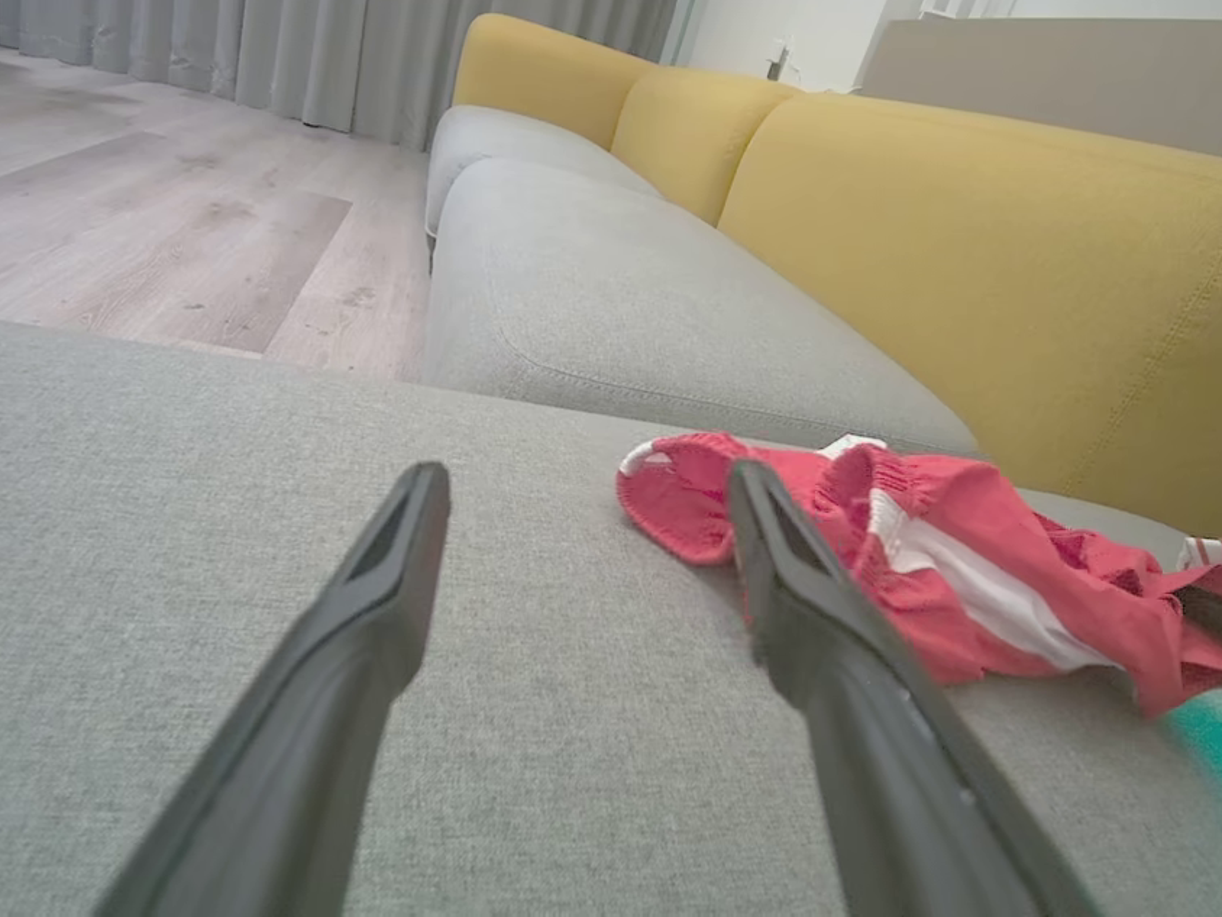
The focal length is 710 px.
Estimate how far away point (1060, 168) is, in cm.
80.7
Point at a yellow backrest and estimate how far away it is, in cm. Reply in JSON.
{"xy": [1127, 291], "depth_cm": 68.5}
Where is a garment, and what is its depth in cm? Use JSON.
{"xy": [1011, 593], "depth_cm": 27.3}
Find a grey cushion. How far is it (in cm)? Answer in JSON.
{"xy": [605, 310], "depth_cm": 69.1}
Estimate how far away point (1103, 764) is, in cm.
26.1
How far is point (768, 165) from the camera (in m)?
1.478
